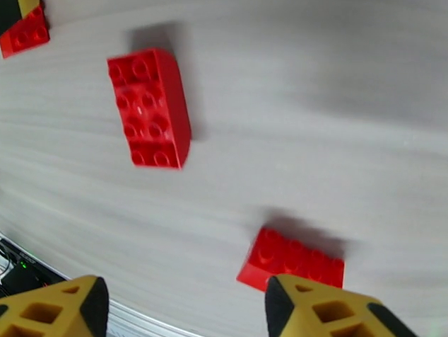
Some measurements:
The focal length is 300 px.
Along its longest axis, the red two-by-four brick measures 0.061 meters.
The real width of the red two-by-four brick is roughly 0.036 meters.
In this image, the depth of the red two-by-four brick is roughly 0.145 meters.
